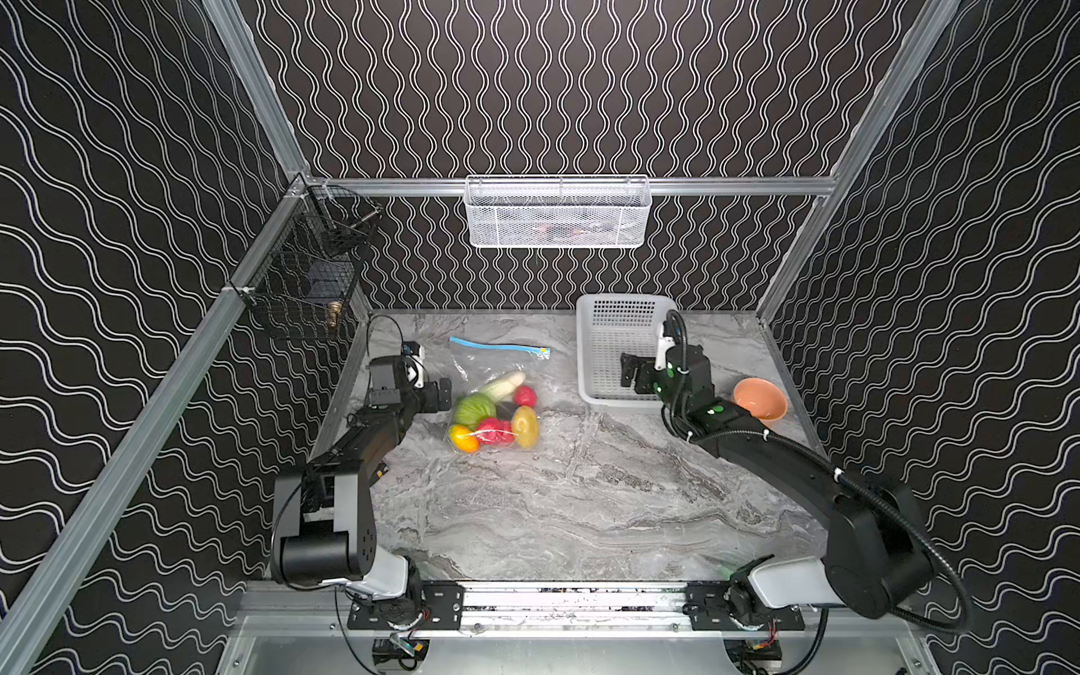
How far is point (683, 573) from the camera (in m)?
0.80
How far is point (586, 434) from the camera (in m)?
0.98
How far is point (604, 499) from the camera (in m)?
0.89
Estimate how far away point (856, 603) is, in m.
0.46
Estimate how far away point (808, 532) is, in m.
0.85
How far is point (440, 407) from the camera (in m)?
0.86
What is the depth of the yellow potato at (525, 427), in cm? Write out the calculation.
Endpoints: (525, 405), (525, 449)
Actual size ≈ 9.6 cm
Size in the image = 449 − 405 = 44 px
Focal length ≈ 420 px
Distance = focal length × actual size / size in the image = 420 × 9.6 / 44 = 91.6 cm
